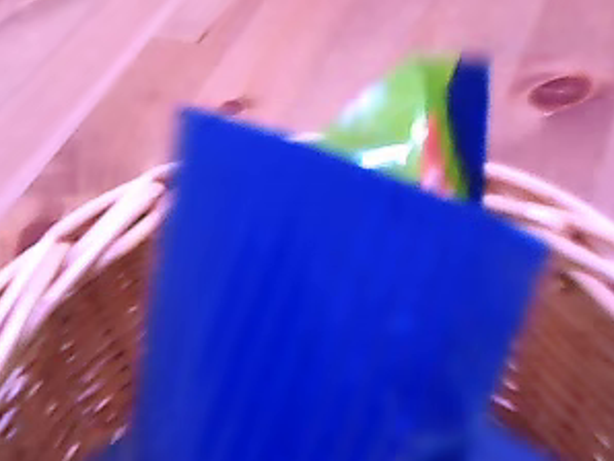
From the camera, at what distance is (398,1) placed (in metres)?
0.48

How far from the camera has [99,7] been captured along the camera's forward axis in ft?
1.67

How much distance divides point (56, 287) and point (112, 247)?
0.02m

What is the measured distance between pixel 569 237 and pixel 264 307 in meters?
0.16

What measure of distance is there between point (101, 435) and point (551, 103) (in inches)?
9.86

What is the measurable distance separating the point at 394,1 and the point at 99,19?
162 millimetres

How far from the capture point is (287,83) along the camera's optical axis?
44.4 cm

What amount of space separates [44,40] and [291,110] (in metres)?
0.16

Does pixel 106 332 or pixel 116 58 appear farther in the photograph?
pixel 116 58

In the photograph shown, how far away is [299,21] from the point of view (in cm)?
47.6

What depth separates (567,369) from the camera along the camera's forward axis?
22.2 centimetres

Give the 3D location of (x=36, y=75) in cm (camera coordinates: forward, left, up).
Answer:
(47.4, 14.0, 8.0)

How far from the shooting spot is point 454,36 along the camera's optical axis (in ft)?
1.48

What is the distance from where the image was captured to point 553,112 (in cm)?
40.5

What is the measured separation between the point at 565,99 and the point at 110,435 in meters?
0.25

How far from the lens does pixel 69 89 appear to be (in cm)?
46.2

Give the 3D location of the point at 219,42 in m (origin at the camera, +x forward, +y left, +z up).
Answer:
(0.474, 0.045, 0.097)

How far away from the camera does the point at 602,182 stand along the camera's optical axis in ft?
1.23

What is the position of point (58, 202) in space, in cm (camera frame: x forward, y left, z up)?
(40.5, 10.9, 1.2)
